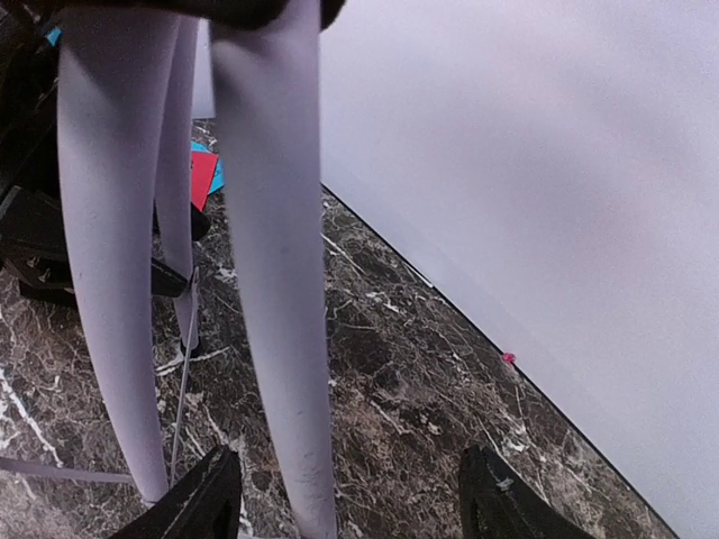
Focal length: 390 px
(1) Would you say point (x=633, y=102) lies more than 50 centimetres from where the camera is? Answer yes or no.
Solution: No.
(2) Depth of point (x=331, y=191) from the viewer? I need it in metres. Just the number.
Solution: 0.652
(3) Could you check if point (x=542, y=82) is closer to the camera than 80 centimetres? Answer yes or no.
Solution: Yes.
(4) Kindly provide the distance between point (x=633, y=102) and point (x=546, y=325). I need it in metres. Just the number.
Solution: 0.290
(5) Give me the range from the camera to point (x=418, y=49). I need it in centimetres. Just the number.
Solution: 47.7
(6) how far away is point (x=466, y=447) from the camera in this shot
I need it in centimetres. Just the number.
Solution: 33.9
